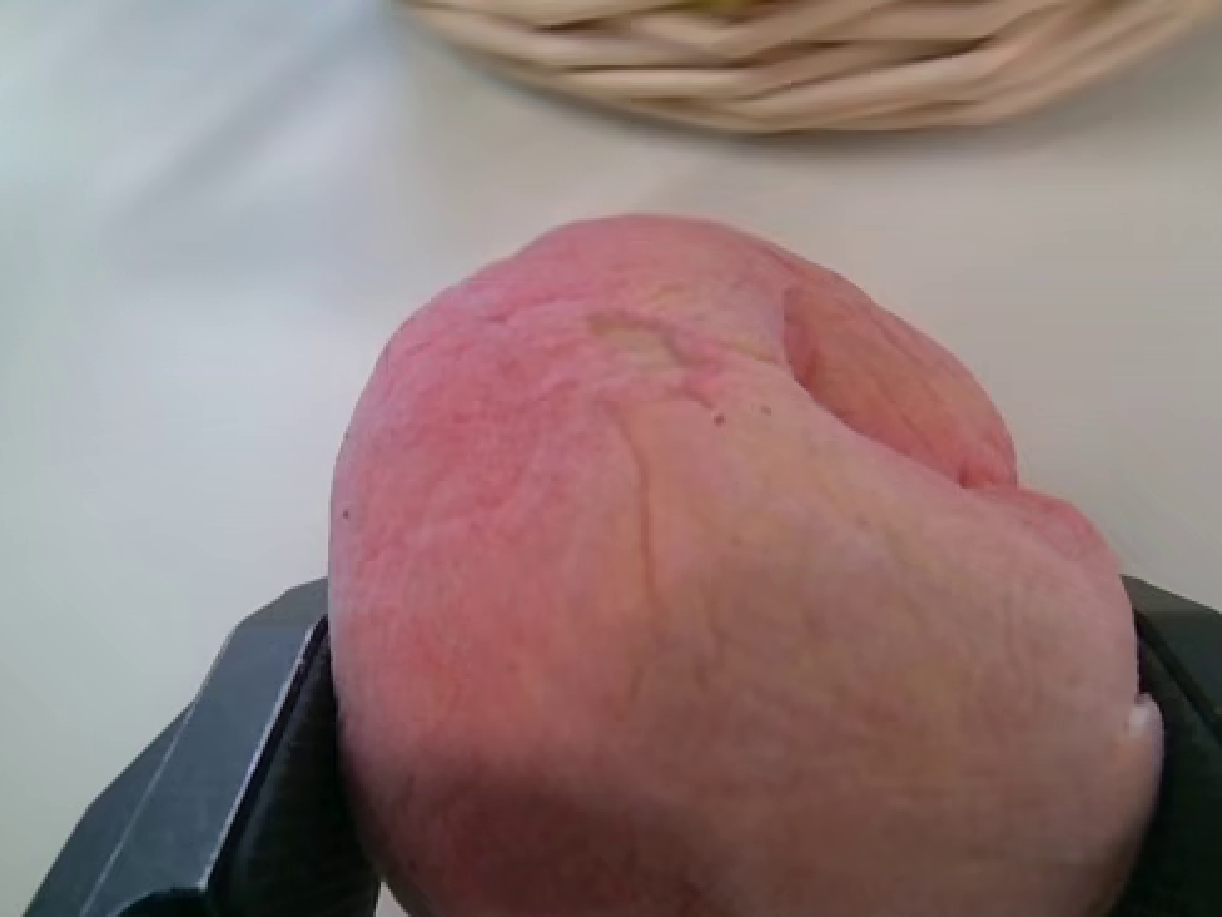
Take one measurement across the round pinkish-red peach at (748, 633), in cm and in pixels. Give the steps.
Physical span ≈ 5.4 cm
Opposite edges: (337, 678), (1124, 593)
Span in pixels = √((1124 - 337)² + (678 - 593)²) = 792 px
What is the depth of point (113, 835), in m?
0.06
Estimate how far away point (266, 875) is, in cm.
6.1
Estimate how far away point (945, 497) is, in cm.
6.4
